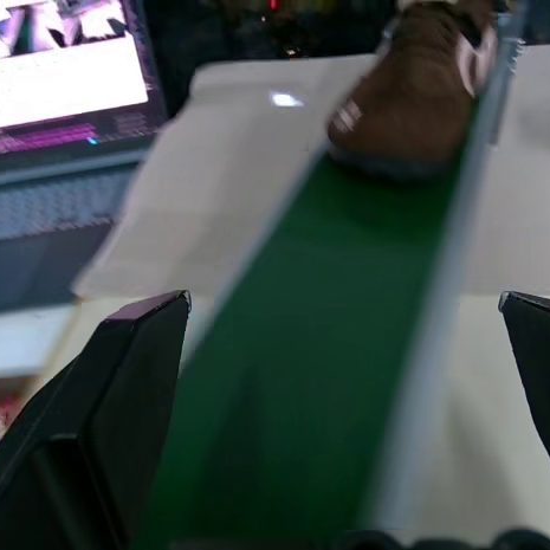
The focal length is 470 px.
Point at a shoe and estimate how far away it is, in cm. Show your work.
Position in the image: (414, 88)
Opposite edges: (380, 57), (471, 116)
Span in pixels = sqrt((471 - 380)**2 + (116 - 57)**2) = 108 px
Actual span ~ 5.7 cm
Distance from the camera = focal length * actual span / span in pixels = 470 * 5.7 / 108 = 24.8 cm
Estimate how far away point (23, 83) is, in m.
0.474
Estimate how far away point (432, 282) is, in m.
0.173
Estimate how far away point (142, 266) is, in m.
0.314
